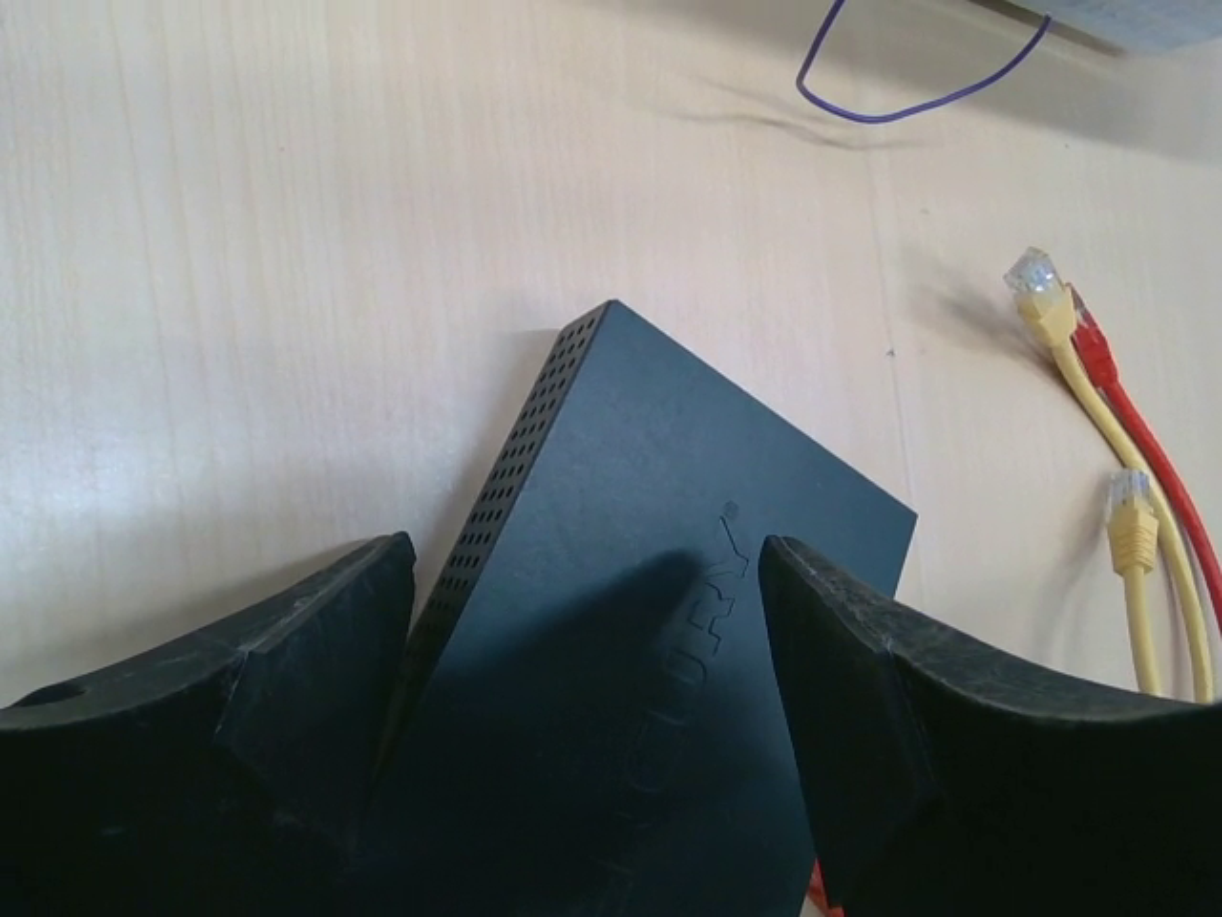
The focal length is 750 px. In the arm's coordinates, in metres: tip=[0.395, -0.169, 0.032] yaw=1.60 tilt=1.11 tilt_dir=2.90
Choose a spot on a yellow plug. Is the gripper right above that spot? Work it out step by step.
Yellow plug: pixel (1131, 520)
Spot straight below the gripper: (587, 550)
Gap right in the image ≈ 0.210 m
Gap up in the image ≈ 0.013 m
Image right, in the arm's axes = (cos(yaw), sin(yaw)) = (cos(1.60), sin(1.60)) = (-0.029, 1.000)
Image up, in the arm's axes = (-sin(yaw), cos(yaw)) = (-1.000, -0.029)
Move = gap right · image right + gap up · image up = 0.210 · (-0.029, 1.000) + 0.013 · (-1.000, -0.029) = (-0.019, 0.210) m
New position = tip + move = (0.395, -0.169) + (-0.019, 0.210) = (0.376, 0.041) m
Distance to move = √((-0.019)² + 0.210²) = 0.211 m
Lined up (within 0.02 m)? 0.211 ≥ 0.02, so no
